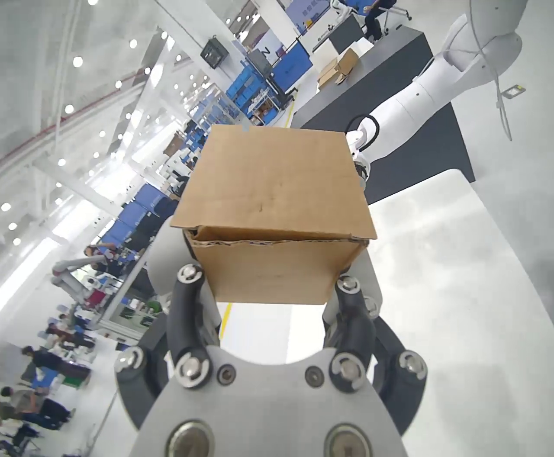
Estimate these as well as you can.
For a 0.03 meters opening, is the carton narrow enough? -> No.
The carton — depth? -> 0.085 meters.
